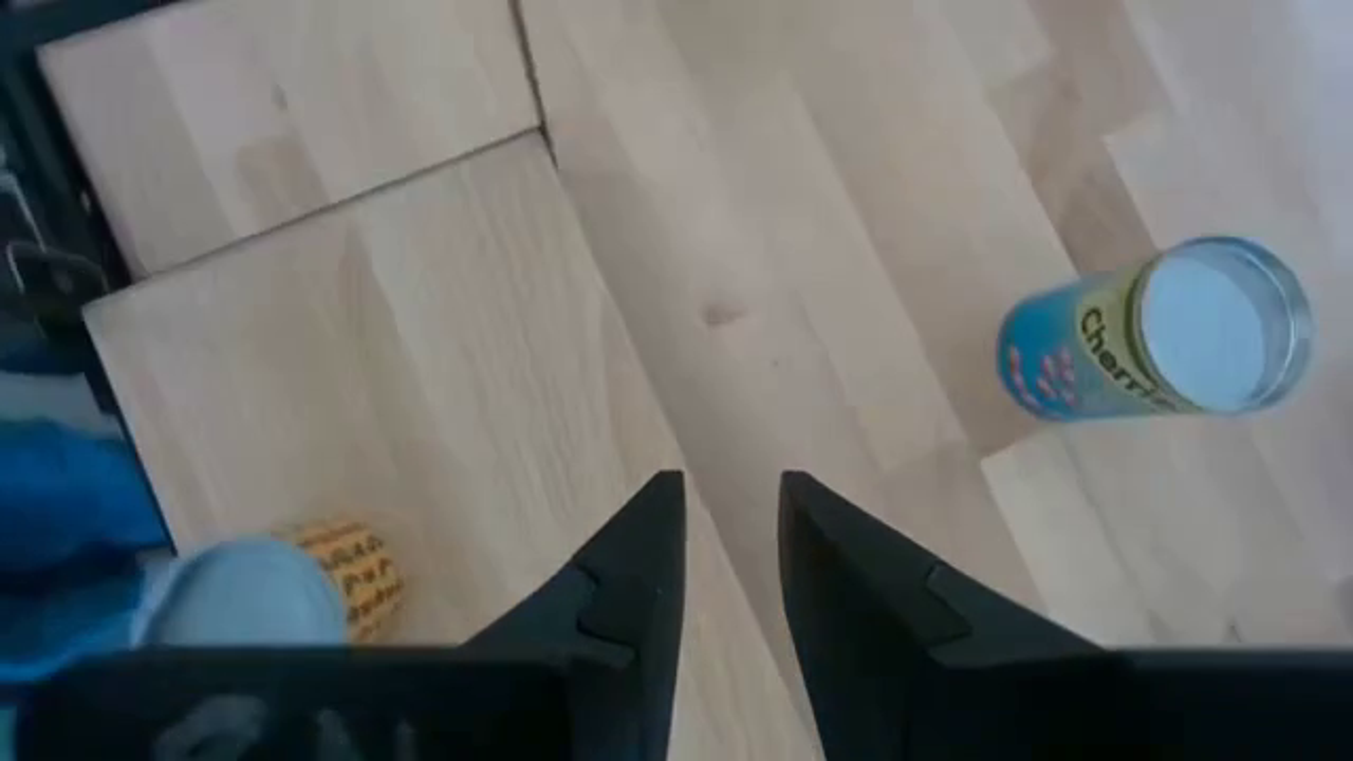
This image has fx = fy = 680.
Input: To grasp the can seen at (1172, 337), what opening width is needed?
Output: Approx. 6 centimetres
Input: What depth does the camera see the can seen at (1172, 337) at?
Output: Approx. 25 centimetres
